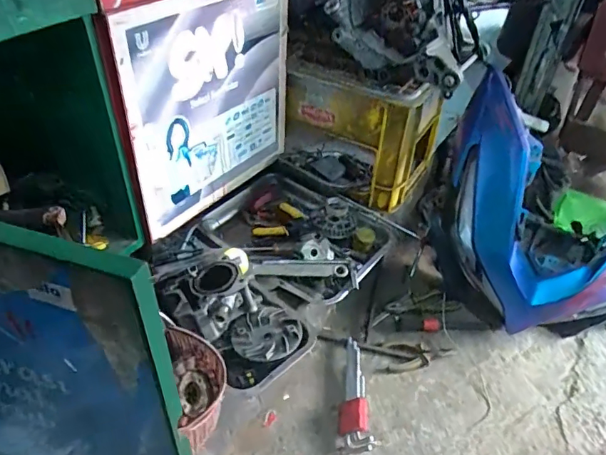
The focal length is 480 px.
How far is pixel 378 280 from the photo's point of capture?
1078 millimetres

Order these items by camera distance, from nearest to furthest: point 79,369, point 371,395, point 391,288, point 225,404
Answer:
point 79,369, point 225,404, point 371,395, point 391,288

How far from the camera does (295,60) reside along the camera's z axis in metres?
0.93

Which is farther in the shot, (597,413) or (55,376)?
(597,413)

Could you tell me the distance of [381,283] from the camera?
3.542 ft

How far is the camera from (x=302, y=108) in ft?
3.30

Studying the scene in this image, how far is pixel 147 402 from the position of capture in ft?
1.22

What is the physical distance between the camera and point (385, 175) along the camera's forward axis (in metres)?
1.02

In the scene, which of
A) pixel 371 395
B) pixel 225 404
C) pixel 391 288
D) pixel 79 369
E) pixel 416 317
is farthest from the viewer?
pixel 391 288

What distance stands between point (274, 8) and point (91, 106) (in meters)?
0.38

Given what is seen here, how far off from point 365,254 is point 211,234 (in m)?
0.30

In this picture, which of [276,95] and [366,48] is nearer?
[366,48]

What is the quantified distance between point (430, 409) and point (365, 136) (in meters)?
0.53

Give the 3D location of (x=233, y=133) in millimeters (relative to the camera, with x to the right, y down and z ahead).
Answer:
(-133, -180, 923)

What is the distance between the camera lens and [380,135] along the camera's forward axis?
0.97m

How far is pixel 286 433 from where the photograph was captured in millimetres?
797

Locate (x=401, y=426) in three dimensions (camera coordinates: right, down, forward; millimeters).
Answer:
(167, 339, 822)

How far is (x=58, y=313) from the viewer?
322mm

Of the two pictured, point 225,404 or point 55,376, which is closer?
point 55,376

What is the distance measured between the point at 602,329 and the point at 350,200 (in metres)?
0.59

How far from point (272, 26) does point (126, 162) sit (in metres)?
0.36

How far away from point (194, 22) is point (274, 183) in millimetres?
429

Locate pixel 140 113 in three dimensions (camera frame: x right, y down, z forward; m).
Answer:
(-0.240, -0.168, 0.714)
